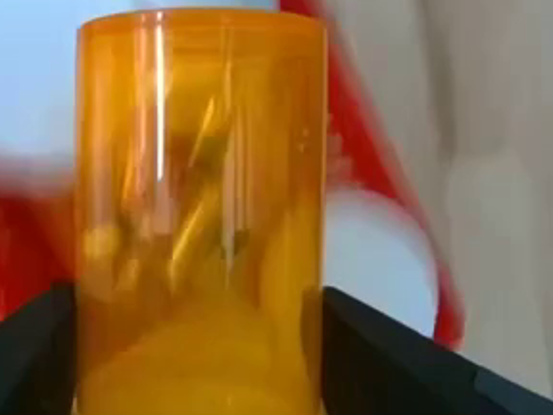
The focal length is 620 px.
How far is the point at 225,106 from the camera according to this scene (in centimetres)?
8.5

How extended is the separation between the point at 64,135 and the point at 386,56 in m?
0.173

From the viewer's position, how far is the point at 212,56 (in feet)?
0.276

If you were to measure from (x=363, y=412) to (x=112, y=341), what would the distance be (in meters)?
0.036

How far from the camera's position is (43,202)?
0.180m

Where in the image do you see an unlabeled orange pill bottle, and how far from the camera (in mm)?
(198, 225), 84 mm

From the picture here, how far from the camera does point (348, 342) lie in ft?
0.309

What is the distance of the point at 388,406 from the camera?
0.276 feet

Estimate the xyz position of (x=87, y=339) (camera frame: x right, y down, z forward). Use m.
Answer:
(-0.028, 0.020, 0.089)

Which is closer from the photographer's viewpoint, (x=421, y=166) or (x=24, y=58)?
(x=24, y=58)

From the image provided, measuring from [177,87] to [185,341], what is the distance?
0.034m

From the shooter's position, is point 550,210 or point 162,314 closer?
point 162,314

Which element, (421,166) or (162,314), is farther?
(421,166)

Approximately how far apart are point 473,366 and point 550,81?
0.256 m

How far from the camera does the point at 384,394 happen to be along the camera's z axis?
0.085m

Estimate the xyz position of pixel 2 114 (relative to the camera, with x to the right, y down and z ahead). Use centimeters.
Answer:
(-5.3, -1.8, 11.4)

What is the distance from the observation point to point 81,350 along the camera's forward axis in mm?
90

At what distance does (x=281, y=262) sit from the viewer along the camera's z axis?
0.292 feet
